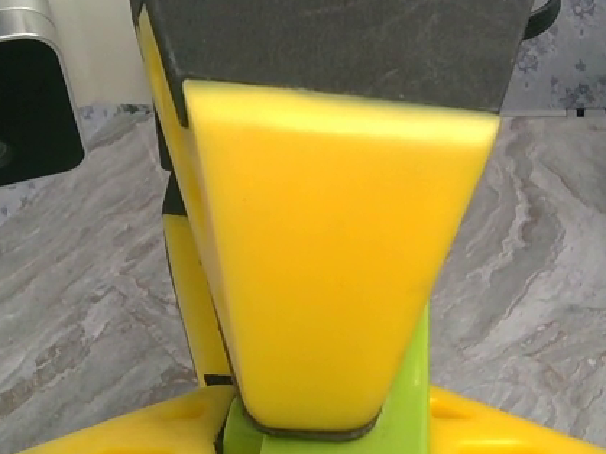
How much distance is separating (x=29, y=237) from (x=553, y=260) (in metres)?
0.558

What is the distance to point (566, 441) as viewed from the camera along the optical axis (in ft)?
0.230

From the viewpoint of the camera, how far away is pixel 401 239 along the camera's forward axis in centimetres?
6.0

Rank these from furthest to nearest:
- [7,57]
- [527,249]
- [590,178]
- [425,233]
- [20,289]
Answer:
1. [20,289]
2. [590,178]
3. [527,249]
4. [7,57]
5. [425,233]

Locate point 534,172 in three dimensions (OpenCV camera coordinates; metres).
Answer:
(0.228, -0.054, 0.554)

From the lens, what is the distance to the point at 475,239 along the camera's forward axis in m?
0.505

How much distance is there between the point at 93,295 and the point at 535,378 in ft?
1.326

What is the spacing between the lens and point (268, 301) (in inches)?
2.43

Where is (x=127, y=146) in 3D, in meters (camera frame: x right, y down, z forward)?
(-0.239, -0.110, 0.773)

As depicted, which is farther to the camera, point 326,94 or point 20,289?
point 20,289

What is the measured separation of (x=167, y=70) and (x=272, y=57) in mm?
12

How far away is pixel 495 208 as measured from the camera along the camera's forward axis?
0.527 meters

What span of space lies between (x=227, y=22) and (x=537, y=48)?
68.3 centimetres

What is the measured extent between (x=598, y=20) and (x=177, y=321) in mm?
549

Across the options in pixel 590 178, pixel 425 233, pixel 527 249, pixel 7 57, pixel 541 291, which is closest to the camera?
pixel 425 233

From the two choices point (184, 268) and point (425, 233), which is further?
point (184, 268)

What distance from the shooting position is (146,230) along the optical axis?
62.2 centimetres

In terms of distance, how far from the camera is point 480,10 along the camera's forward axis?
0.234 feet

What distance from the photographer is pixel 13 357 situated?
0.520 metres

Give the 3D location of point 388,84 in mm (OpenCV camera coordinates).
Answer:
(9, -16, 62)

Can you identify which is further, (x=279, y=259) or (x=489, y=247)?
(x=489, y=247)

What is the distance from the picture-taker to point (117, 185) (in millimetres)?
703

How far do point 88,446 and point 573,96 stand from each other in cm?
73.0
